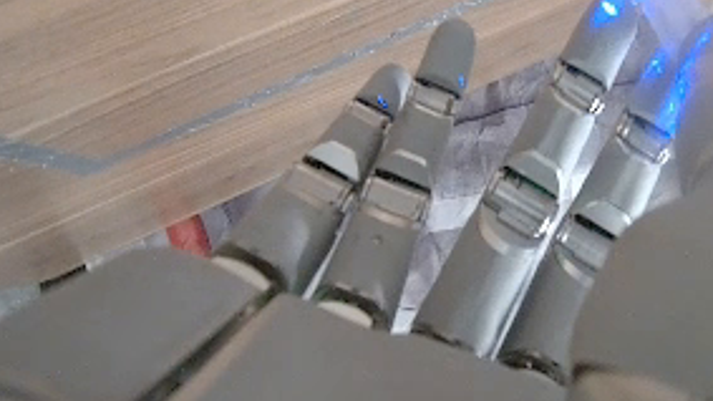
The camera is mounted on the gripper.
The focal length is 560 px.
Q: How far is pixel x=74, y=220 from me, looking through this camera?
A: ~55.4 centimeters.
Q: Estimate the camera's range to pixel x=56, y=84.
A: ~32.5 centimeters.
Q: Is pixel x=66, y=109 more distant from the camera than 80 centimeters? Reply YES or NO.
A: NO.
Q: Quick one: depth of pixel x=391, y=26?
A: ~40.4 centimeters.
Q: Let me know the depth of pixel x=66, y=167.
A: ~43.3 centimeters.
Q: How far is pixel x=510, y=23 located from pixel x=56, y=84?
A: ~34.3 centimeters.
Q: Depth reading at pixel x=510, y=23?
A: ~49.2 centimeters.
